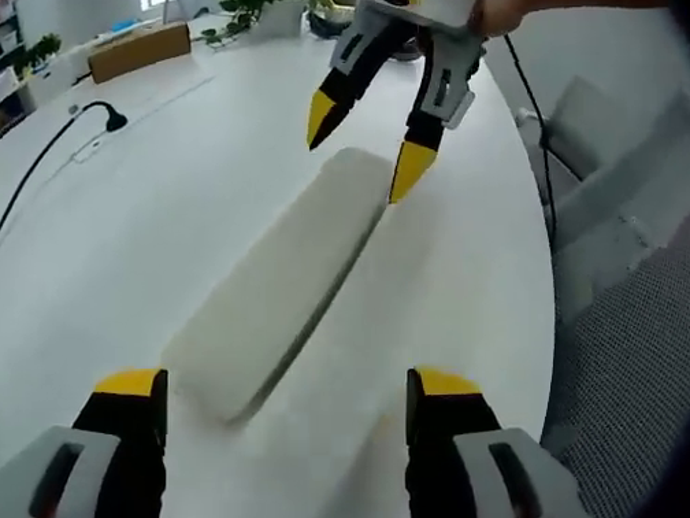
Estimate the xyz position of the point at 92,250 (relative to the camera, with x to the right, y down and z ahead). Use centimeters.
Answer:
(-22.2, -0.4, 18.5)

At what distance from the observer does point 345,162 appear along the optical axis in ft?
0.93

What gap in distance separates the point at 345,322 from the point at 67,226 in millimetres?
290

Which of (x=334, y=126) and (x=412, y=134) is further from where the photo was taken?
(x=334, y=126)

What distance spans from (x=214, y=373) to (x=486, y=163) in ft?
1.24

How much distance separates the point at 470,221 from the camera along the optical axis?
26.5 centimetres

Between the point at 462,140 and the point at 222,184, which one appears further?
the point at 462,140

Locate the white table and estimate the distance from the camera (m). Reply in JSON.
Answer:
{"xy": [118, 251], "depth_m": 0.191}

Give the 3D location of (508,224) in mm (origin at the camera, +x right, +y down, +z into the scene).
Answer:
(176, -33, 272)

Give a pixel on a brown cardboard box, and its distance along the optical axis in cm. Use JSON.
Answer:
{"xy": [140, 50], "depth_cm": 47.3}

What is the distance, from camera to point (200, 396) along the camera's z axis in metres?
0.14

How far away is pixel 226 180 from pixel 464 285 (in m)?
0.23

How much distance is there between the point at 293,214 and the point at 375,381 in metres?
0.15

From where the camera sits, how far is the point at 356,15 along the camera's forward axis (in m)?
0.16

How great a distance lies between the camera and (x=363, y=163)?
0.938 feet

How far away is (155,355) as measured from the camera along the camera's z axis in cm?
15.2

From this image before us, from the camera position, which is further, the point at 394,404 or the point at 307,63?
the point at 307,63

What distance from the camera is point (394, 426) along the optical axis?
0.15m

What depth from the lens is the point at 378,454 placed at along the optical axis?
0.466 ft
